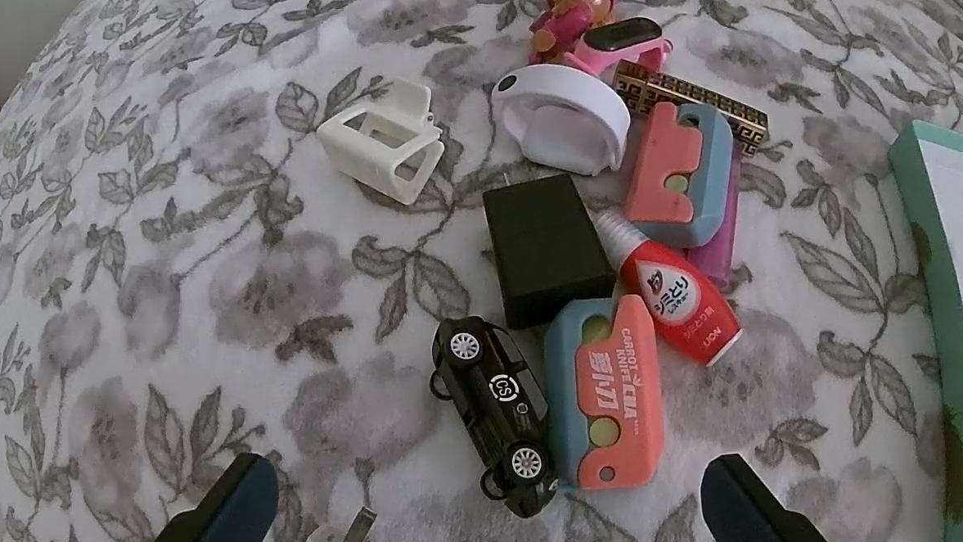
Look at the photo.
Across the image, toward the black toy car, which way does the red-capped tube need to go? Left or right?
left
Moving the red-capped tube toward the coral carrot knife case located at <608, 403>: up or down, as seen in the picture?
down
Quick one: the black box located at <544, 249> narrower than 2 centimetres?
nope
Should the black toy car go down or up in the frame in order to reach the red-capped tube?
up
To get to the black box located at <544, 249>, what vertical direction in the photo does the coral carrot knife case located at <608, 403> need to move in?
up
